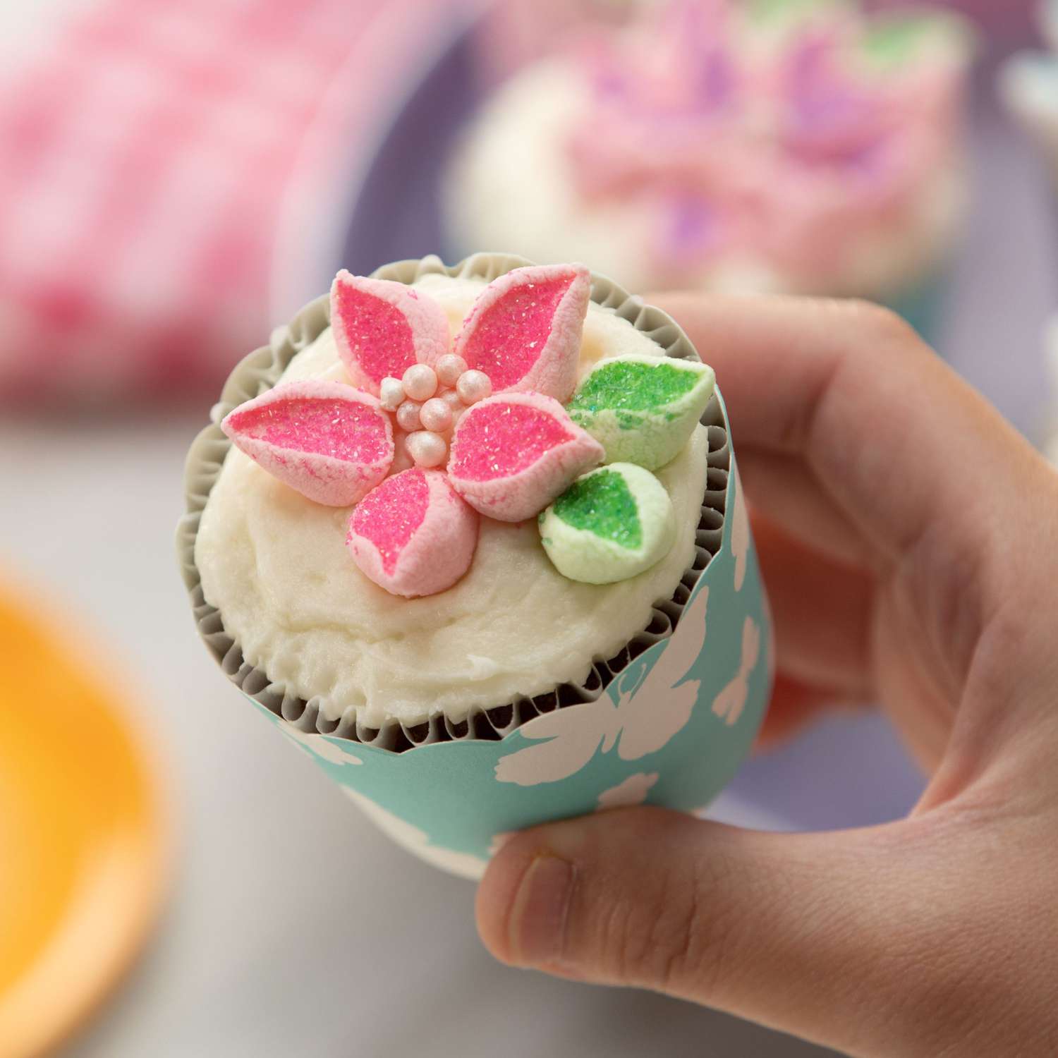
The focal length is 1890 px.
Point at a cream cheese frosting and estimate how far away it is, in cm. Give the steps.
Pixel: (440, 630)
Opposite edges: (207, 601), (690, 550)
Apparent size = √((690 - 207)² + (601 - 550)²) = 486 px
Physical size ≈ 5.5 cm
Distance = focal length × physical size / apparent size = 1890 × 5.5 / 486 = 21.4 cm
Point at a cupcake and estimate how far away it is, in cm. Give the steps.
Pixel: (482, 550)
Opposite edges: (292, 321), (698, 804)
Apparent size = √((698 - 292)² + (804 - 321)²) = 631 px
Physical size ≈ 7.2 cm
Distance = focal length × physical size / apparent size = 1890 × 7.2 / 631 = 21.6 cm
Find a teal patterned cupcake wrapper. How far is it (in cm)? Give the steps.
Pixel: (566, 728)
Opposite edges: (177, 542), (757, 728)
Apparent size = √((757 - 177)² + (728 - 542)²) = 609 px
Physical size ≈ 7.2 cm
Distance = focal length × physical size / apparent size = 1890 × 7.2 / 609 = 22.3 cm
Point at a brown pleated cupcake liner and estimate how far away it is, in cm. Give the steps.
Pixel: (439, 724)
Opposite edges: (190, 588), (727, 448)
Apparent size = √((727 - 190)² + (588 - 448)²) = 555 px
Physical size ≈ 6.5 cm
Distance = focal length × physical size / apparent size = 1890 × 6.5 / 555 = 22.1 cm
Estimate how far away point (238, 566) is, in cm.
22.1
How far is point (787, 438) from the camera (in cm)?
30.1
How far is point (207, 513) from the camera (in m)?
0.224
